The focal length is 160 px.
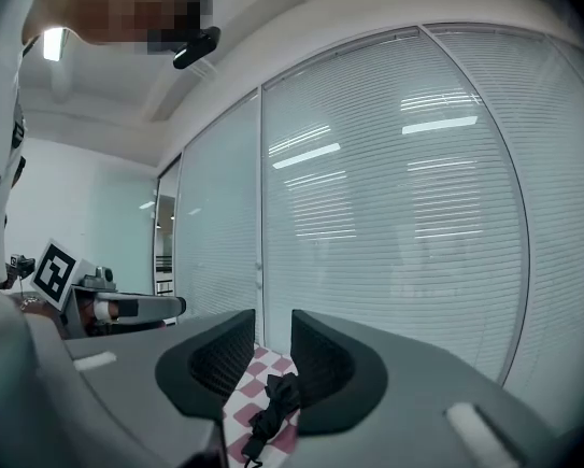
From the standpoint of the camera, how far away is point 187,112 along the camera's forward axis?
1.738 metres

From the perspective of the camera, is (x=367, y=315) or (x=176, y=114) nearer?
(x=367, y=315)

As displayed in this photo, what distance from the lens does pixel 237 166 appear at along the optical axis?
1.072 metres

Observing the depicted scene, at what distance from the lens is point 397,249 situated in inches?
22.29

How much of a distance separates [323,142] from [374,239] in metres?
0.523

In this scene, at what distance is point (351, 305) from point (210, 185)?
1.300 m

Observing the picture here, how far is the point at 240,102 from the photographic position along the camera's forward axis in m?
1.145

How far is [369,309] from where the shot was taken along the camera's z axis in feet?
1.960

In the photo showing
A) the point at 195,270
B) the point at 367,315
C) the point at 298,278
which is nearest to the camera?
the point at 367,315

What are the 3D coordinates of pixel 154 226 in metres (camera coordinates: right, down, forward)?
(-2.212, -0.124, 2.101)

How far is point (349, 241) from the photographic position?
26.19 inches

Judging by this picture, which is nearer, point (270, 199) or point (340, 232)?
point (340, 232)

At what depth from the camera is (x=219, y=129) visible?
1.243 meters

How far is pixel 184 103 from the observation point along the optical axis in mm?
1895

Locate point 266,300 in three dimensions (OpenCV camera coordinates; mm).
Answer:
(-141, 375, 863)

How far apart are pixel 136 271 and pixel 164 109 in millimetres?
2842

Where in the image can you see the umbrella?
(275, 402)

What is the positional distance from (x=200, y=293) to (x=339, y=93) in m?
1.703
